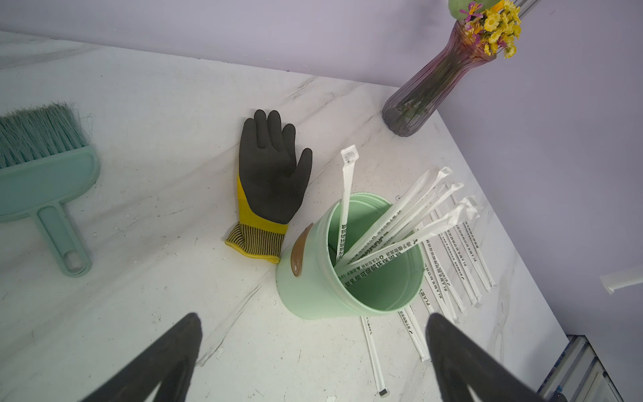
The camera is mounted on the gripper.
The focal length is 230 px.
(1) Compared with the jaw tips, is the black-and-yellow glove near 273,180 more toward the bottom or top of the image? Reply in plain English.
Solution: The black-and-yellow glove near 273,180 is nearer the top of the image than the jaw tips.
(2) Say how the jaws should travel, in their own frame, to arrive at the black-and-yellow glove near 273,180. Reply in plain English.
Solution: It's 66mm left, 47mm down and 260mm forward in the gripper's frame.
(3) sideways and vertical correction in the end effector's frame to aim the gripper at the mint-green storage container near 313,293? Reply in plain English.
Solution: You'd move 2mm left and 90mm down.
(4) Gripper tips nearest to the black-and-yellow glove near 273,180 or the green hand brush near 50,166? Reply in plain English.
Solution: The black-and-yellow glove is closer.
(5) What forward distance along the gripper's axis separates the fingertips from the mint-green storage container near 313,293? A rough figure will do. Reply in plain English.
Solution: Around 95mm forward.
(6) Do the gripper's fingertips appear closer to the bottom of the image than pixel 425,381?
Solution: No.
